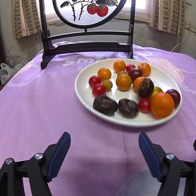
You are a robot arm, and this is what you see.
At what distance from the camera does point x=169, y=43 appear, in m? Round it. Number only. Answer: 0.86
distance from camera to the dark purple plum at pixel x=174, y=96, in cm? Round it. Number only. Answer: 18
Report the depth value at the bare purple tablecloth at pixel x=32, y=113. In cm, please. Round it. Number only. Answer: 23
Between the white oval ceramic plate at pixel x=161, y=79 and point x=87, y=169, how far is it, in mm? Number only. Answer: 296
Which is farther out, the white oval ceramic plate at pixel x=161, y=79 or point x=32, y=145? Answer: white oval ceramic plate at pixel x=161, y=79
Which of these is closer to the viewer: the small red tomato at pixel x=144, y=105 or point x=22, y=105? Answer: small red tomato at pixel x=144, y=105
